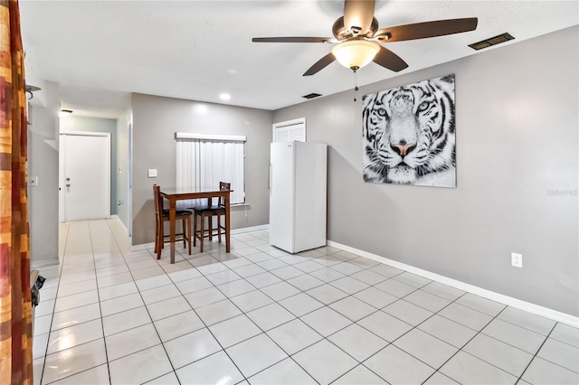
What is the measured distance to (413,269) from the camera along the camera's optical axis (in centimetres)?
346

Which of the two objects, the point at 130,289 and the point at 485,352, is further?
the point at 130,289

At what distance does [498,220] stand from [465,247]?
16.1 inches

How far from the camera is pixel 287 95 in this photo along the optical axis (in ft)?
14.7

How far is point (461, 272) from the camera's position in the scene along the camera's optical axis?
3041mm

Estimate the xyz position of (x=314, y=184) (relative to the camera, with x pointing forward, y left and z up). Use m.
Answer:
(4.37, -0.37, 0.11)

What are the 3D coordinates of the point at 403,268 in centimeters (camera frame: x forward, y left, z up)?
(356, -139, -93)

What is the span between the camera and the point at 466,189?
298 cm

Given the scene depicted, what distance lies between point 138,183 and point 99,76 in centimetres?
152

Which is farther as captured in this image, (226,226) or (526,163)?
(226,226)

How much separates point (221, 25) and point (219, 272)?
256 cm

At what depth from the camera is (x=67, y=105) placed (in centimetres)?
510

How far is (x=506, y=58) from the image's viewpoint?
8.76 feet

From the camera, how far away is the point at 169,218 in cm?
385

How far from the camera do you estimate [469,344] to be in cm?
210

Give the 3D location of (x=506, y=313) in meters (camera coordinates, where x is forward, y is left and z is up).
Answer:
(2.56, -1.89, -1.06)

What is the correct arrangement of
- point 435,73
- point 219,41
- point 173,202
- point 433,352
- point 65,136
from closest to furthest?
point 433,352 < point 219,41 < point 435,73 < point 173,202 < point 65,136

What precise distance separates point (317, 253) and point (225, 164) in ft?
7.36

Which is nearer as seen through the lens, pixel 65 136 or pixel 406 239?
pixel 406 239

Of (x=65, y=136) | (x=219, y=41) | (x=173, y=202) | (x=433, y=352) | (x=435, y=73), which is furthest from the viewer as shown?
(x=65, y=136)

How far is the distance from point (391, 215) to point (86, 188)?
637 cm

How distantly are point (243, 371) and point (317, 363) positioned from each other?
47 centimetres

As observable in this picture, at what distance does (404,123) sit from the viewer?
11.3 ft
